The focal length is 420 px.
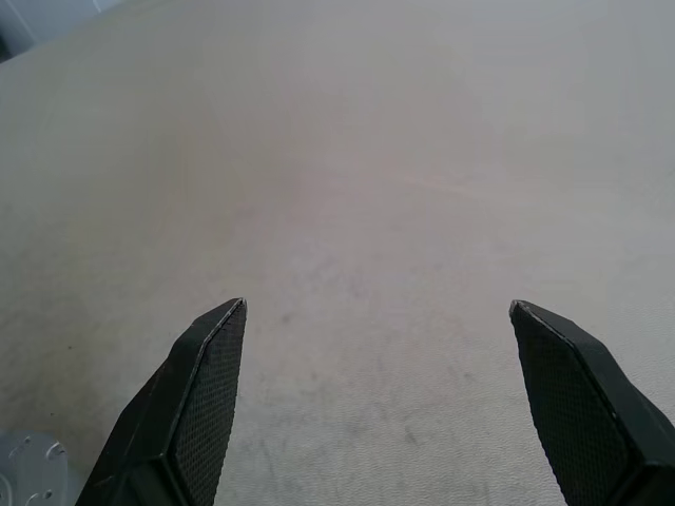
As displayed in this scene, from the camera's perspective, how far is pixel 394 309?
0.693ft

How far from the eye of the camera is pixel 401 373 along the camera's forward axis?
0.610 feet

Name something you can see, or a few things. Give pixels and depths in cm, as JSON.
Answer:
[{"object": "lid", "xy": [24, 464], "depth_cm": 16.8}]

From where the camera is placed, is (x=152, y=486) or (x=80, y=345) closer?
(x=152, y=486)

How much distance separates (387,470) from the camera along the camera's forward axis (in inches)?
6.26

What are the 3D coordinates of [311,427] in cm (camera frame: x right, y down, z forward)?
(-0.9, 7.5, 17.6)

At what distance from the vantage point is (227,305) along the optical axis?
0.101 m

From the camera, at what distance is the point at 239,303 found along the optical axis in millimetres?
105

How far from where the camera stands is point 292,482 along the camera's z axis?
162 mm

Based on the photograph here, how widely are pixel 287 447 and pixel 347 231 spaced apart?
0.130 m

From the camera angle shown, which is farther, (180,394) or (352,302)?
(352,302)

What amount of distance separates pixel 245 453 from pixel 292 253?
0.381 feet

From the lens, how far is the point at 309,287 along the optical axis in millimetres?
232

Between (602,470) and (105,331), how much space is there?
242 millimetres

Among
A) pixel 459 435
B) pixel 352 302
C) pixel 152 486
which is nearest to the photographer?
pixel 152 486

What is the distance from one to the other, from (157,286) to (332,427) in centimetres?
14.3

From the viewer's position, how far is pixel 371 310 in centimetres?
21.3

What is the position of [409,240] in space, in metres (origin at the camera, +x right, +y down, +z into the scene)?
(0.044, -0.006, 0.244)
